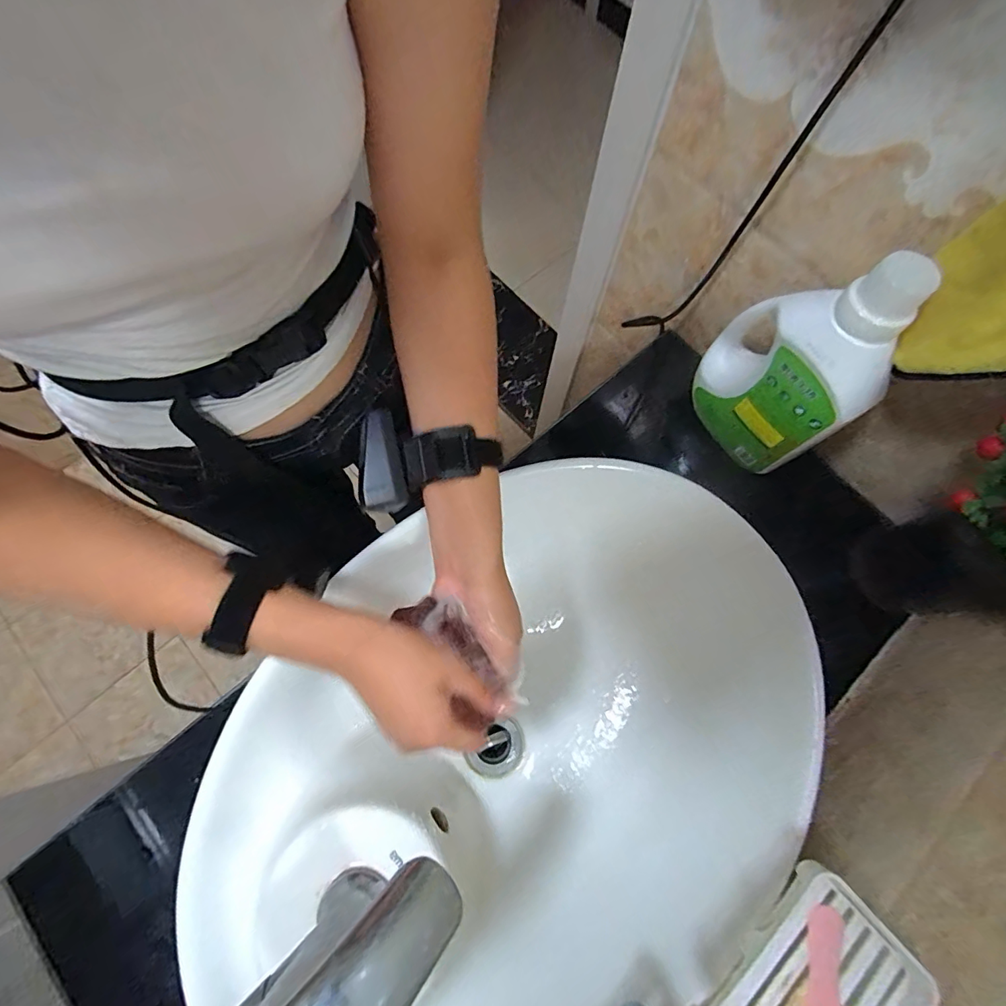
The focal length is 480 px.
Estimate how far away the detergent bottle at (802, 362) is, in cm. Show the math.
Opposite edges: (700, 420), (941, 275)
True size ≈ 30.1 cm
Size in pixels = √((941 - 700)² + (420 - 275)²) = 281 px
Depth = focal length × true size / size in pixels = 480 × 30.1 / 281 = 51.4 cm
